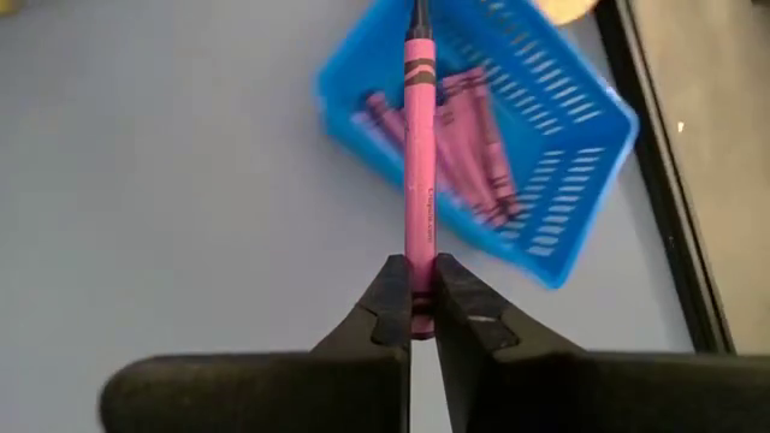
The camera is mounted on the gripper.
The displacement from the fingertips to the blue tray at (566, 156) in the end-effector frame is 10 cm to the right, 0 cm up and 14 cm forward.
